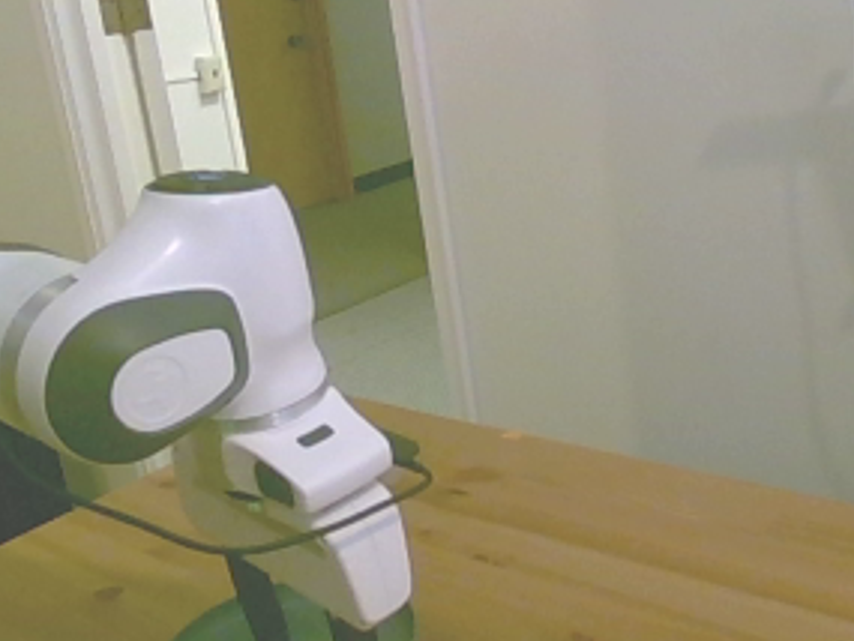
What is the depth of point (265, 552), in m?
0.72
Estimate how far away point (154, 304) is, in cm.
58.3
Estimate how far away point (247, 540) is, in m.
0.73
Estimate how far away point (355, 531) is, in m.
0.64
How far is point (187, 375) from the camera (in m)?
0.59
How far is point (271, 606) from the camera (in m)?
0.78
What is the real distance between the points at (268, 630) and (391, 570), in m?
0.17
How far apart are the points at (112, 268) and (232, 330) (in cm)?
6.7
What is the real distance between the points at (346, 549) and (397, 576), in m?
0.04
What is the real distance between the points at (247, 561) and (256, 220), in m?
0.26
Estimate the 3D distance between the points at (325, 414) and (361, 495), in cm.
5.2
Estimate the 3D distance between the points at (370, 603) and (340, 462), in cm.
8.1
